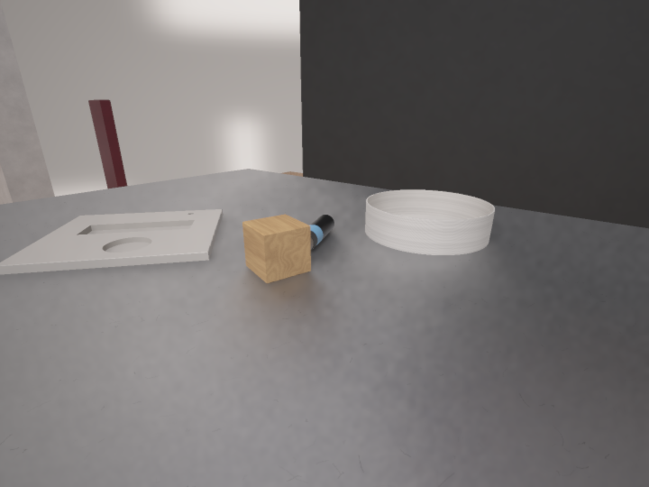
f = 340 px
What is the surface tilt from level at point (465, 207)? about 90°
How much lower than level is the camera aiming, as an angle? about 21°
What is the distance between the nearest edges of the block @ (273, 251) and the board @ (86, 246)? about 41 mm
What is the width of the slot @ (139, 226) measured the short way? about 35 mm
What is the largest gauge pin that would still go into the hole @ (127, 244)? about 44 mm
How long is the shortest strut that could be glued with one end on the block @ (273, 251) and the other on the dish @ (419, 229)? about 98 mm
